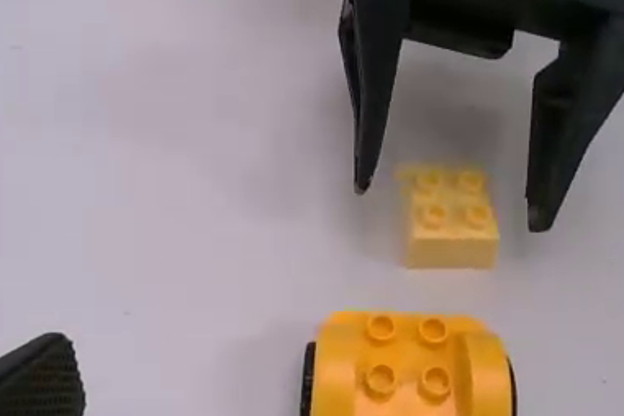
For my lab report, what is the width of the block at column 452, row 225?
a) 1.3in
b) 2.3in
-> a)
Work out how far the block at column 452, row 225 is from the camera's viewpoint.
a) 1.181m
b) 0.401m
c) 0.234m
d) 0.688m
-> c)
